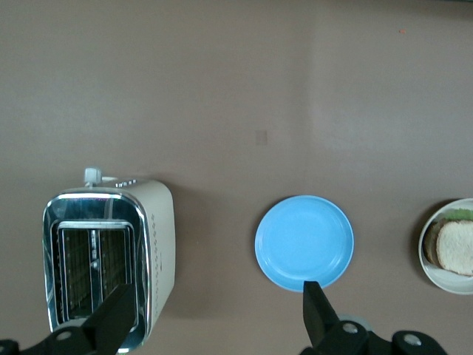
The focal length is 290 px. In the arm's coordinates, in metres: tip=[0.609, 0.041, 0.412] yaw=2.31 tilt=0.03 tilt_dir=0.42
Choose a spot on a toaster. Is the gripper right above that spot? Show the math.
Toaster: at (109, 234)
Going straight down, the gripper lands at: (235, 187)
Offset right in the picture ≈ -0.185 m
Offset up in the picture ≈ -0.044 m
Picture right, in the arm's axes = (cos(yaw), sin(yaw)) = (cos(2.31), sin(2.31)) = (-0.674, 0.739)
Picture up, in the arm's axes = (-sin(yaw), cos(yaw)) = (-0.739, -0.674)
Move = offset right · picture right + offset up · picture up = -0.185 · (-0.674, 0.739) + (-0.044) · (-0.739, -0.674) = (0.157, -0.107) m
New position = tip + move = (0.609, 0.041) + (0.157, -0.107) = (0.766, -0.066) m
Length of the move = √(0.157² + (-0.107)²) = 0.190 m
Lined up (within 0.02 m)? 0.190 ≥ 0.02, so no
